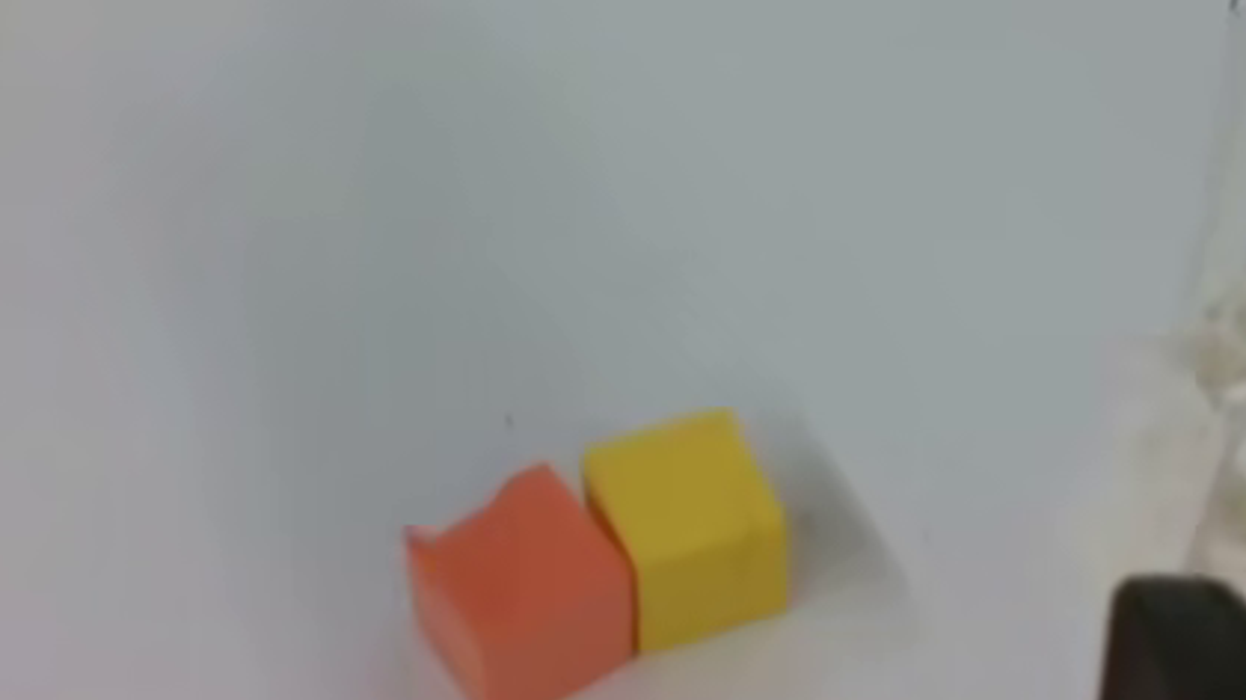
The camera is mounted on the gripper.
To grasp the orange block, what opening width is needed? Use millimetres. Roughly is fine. My estimate is 46 mm.
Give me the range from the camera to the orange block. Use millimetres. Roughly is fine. Somewhere near 371 mm.
